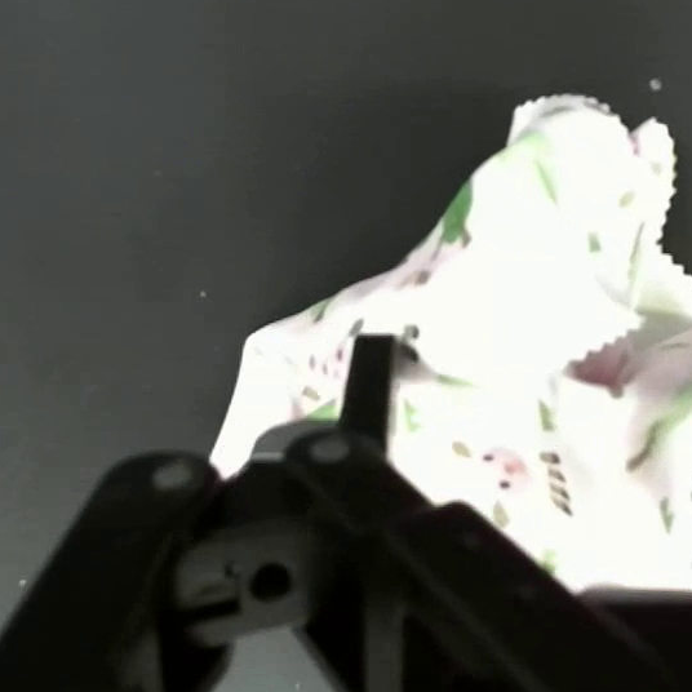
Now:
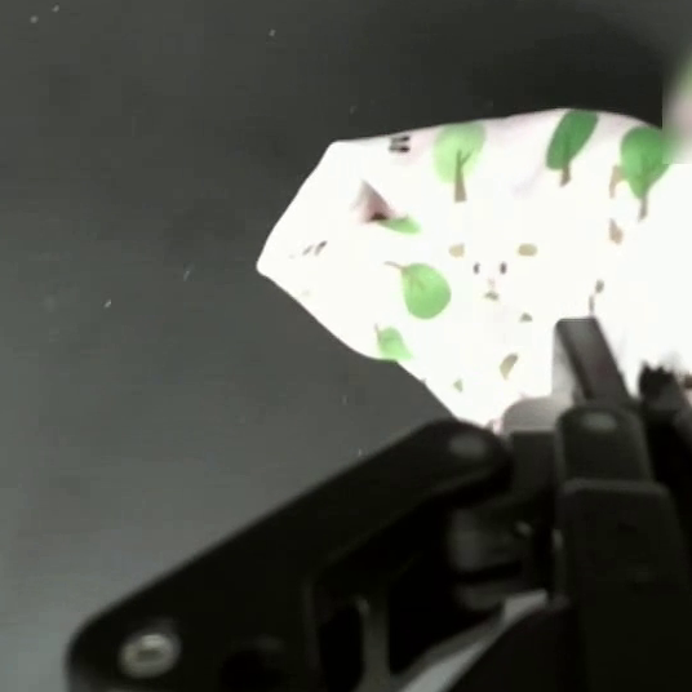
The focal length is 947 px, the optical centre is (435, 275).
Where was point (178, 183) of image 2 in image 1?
[95, 459]
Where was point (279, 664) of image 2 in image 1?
on the gripper
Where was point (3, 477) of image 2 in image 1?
out of view
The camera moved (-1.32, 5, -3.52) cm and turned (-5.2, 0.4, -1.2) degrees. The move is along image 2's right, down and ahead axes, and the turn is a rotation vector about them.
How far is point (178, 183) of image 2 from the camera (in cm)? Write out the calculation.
In image 1: (95, 459)
Lens distortion: small
Without the rotation = (95, 459) rotated by (5.2, -0.4, 1.2) degrees = (89, 364)
Parallax in y = 364 - 183 = 181 px
Pixels from centre = 364 - 275 = 89 px
Depth = (focal length * move down - pixels from centre * move ahead) / parallax = (947 * 5 - 89 * (-3.52)) / 181 = (4735 - (-313.28)) / 181 = 5048.28 / 181 = 27.9 cm
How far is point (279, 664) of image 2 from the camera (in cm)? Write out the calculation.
In image 1: it moves with the camera, so can't triangulate
Estimated depth: about 8.7 cm
